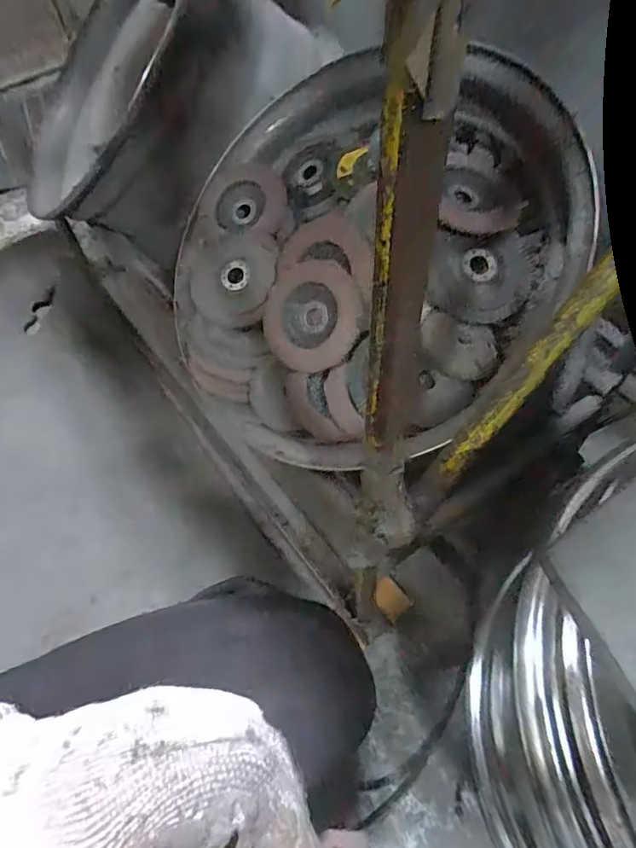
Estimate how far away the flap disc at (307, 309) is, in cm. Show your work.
Endpoints: (314, 259), (314, 373)
True size ≈ 10.3 cm
Size in pixels = 373 - 259 = 114 px
Focal length ≈ 550 px
Depth = focal length · true size / size in pixels = 550 · 10.3 / 114 = 49.7 cm
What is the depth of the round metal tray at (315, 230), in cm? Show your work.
Endpoints: (178, 257), (596, 257)
True size ≈ 38.9 cm
Size in pixels = 596 - 178 = 418 px
Depth = focal length · true size / size in pixels = 550 · 38.9 / 418 = 51.2 cm
